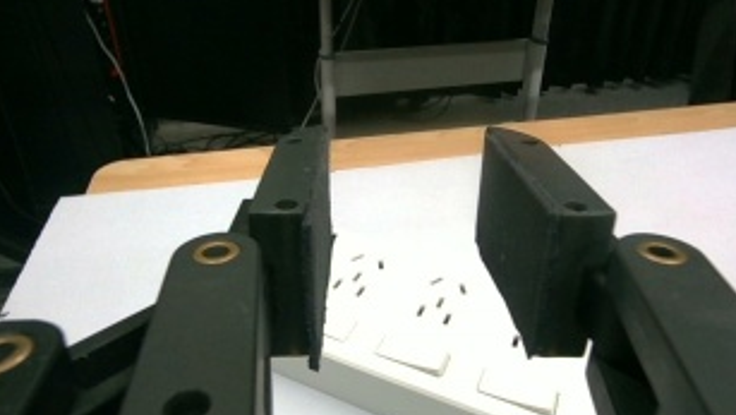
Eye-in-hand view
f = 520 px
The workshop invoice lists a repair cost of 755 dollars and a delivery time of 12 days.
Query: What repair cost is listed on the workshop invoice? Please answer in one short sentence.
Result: The listed repair cost is 755 dollars.
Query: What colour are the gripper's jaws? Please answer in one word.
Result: Black
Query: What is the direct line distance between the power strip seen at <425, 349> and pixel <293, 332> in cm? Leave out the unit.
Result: 14.6
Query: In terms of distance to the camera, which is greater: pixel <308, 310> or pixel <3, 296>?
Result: pixel <3, 296>
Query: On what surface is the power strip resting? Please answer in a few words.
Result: A white-topped table
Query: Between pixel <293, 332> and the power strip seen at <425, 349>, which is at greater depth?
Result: power strip seen at <425, 349>
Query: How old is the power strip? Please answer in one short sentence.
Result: The age of the power strip cannot be determined from the photo.
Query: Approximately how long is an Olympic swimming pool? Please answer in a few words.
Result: About 50 metres
